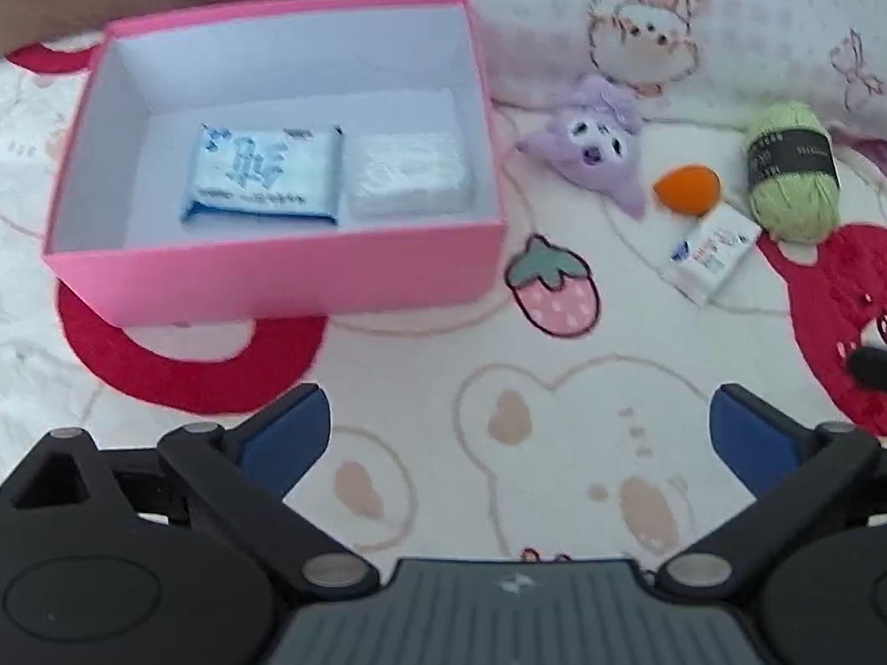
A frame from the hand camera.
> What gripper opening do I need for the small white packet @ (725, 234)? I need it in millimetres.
42 mm.
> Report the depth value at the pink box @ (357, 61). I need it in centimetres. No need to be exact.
46 cm.
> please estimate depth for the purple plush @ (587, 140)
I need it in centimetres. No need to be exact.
46 cm.
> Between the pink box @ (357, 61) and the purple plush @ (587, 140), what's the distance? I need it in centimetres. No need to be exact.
19 cm.
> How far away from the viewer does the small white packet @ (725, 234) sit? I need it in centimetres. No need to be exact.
45 cm.
